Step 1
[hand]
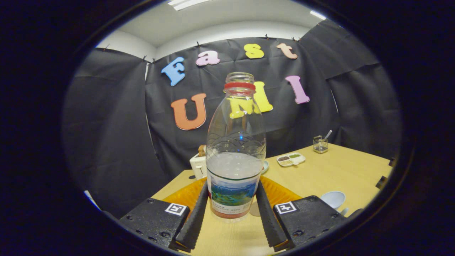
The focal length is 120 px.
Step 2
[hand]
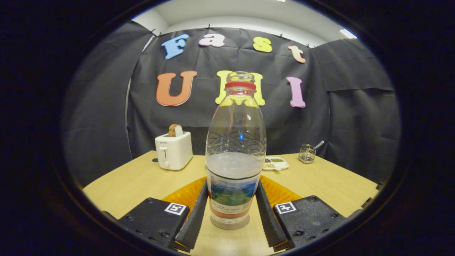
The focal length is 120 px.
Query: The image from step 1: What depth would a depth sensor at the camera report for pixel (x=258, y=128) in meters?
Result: The camera is 0.097 meters from pixel (x=258, y=128).
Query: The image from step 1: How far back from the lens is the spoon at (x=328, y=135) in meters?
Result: 0.524 meters or so.
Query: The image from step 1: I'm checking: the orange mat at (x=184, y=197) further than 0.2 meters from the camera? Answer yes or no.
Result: No.
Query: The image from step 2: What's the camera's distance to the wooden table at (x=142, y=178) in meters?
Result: Its depth is about 0.281 meters.
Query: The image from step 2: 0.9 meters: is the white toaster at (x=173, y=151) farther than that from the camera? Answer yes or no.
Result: No.
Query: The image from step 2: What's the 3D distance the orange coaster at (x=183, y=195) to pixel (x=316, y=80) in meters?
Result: I get 1.231 meters.
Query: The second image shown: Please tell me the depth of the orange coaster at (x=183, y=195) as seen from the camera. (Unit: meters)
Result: I'd estimate 0.091 meters.
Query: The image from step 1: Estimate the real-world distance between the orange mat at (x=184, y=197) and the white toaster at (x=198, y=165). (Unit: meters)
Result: approx 0.439 meters
